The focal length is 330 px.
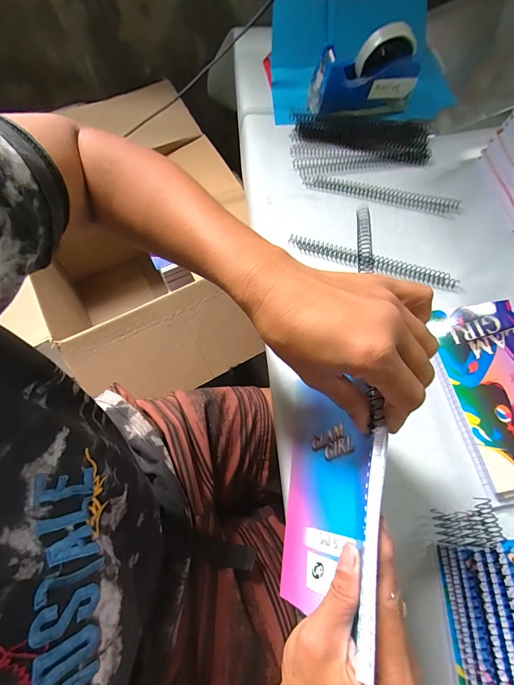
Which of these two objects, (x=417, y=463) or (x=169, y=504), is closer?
(x=417, y=463)

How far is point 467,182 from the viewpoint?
50.2cm

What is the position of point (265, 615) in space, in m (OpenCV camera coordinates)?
(0.009, 0.319, 0.389)

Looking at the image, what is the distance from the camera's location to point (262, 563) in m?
0.423

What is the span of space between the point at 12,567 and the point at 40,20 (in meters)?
1.069

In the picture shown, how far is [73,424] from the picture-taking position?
236mm

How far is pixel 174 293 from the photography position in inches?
22.04

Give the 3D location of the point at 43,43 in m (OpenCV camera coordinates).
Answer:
(-0.501, -0.699, 0.783)

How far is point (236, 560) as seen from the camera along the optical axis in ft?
1.294

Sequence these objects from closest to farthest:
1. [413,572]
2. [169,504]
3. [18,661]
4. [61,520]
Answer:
[18,661], [61,520], [413,572], [169,504]

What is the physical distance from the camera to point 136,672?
316 mm

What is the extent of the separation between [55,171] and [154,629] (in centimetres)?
41.1

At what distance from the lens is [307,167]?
508mm

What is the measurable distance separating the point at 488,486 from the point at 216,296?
1.498ft

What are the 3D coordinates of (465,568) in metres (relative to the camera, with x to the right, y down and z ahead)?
(0.170, 0.184, 0.270)

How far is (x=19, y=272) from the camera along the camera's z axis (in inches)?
8.66

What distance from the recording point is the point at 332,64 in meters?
0.491

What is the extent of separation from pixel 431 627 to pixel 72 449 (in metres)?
0.326

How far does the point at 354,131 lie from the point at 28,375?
568 millimetres

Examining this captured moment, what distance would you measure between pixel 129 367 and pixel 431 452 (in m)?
0.454

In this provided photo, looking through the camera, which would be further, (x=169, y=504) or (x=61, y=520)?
(x=169, y=504)

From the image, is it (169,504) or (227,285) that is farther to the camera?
(169,504)

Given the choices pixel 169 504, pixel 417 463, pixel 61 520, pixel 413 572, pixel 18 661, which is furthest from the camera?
pixel 169 504
